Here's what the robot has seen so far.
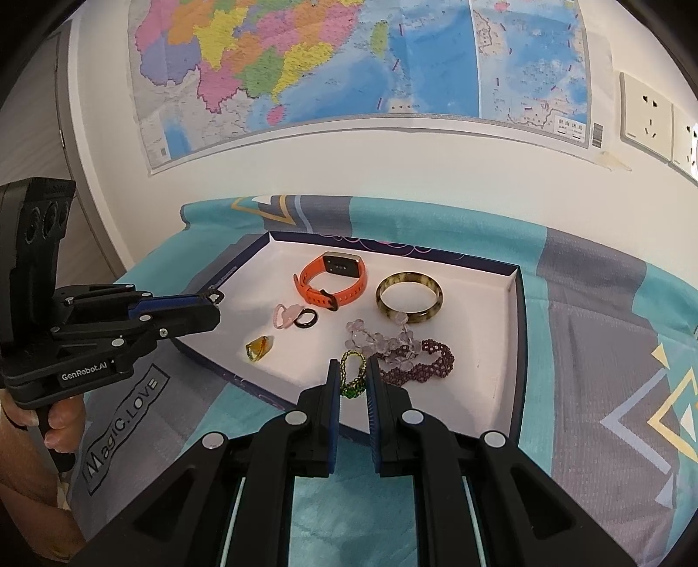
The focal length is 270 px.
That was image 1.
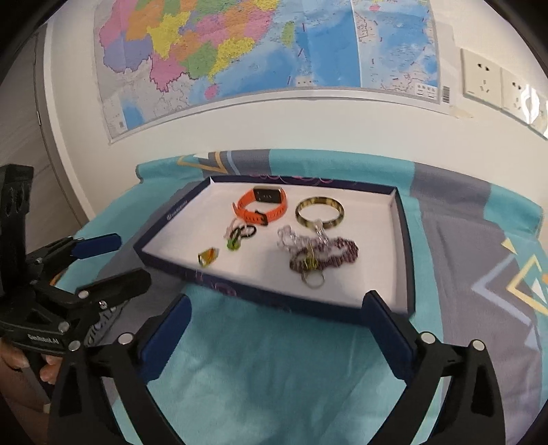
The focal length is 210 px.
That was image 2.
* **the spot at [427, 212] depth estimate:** 9 in.
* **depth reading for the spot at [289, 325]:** 6 in.
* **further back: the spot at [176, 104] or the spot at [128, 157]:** The spot at [128, 157].
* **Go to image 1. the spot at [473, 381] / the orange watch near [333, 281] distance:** 7 in.
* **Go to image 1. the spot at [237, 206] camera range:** 17 in.
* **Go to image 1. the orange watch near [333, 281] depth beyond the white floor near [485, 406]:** 5 in.
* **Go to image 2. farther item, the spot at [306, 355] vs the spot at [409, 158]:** The spot at [409, 158].
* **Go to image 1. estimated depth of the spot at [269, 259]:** 13 in.
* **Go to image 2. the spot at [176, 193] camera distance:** 15 in.
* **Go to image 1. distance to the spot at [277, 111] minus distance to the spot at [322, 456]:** 9 in.
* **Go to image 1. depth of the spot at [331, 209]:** 14 in.
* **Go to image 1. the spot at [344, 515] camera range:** 5 in.
